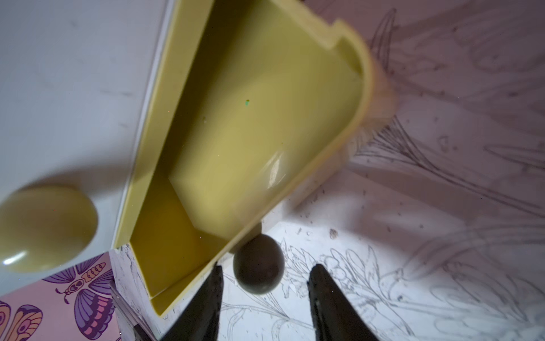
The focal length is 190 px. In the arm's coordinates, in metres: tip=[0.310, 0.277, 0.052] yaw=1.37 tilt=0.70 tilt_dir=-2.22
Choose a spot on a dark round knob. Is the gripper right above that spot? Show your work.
Dark round knob: at (259, 267)
Where the gripper would land: (279, 267)
Gap right in the image ~ -0.009 m
Gap up in the image ~ -0.001 m
Image right, in the arm's axes = (cos(yaw), sin(yaw)) = (cos(1.37), sin(1.37)) = (0.199, 0.980)
Image up, in the arm's axes = (-sin(yaw), cos(yaw)) = (-0.980, 0.199)
Move = gap right * image right + gap up * image up = -0.009 * (0.199, 0.980) + (-0.001) * (-0.980, 0.199) = (-0.001, -0.009) m
Goal = tip + move = (0.310, 0.277) + (-0.001, -0.009) = (0.309, 0.268) m
Distance to move = sqrt((-0.001)**2 + (-0.009)**2) = 0.009 m
Lined up (within 0.02 m)? 0.009 < 0.02, so yes
